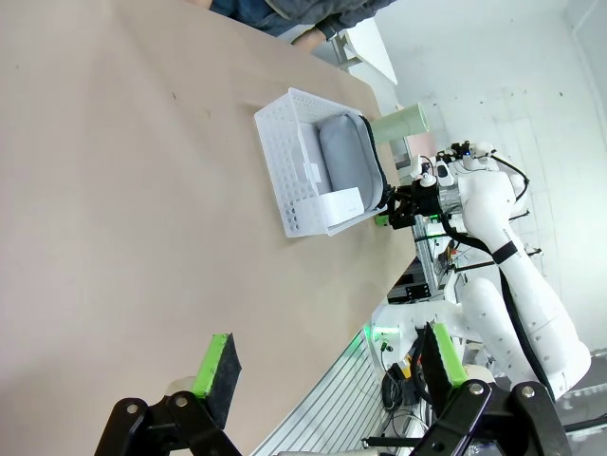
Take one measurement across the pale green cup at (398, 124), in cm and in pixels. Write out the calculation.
Actual size ~ 7.5 cm
Edge pixels: (395, 112), (403, 138)
Apparent size = sqrt((403 - 395)**2 + (138 - 112)**2) = 27 px
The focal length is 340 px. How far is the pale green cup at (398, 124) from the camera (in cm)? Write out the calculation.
Depth = focal length * actual size / apparent size = 340 * 7.5 / 27 = 94.4 cm
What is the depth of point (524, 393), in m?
0.079
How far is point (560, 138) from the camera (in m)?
2.198
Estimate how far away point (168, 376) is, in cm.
29.5
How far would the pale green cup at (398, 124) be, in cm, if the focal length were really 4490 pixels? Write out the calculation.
Depth = focal length * actual size / apparent size = 4490 * 7.5 / 27 = 1247.2 cm
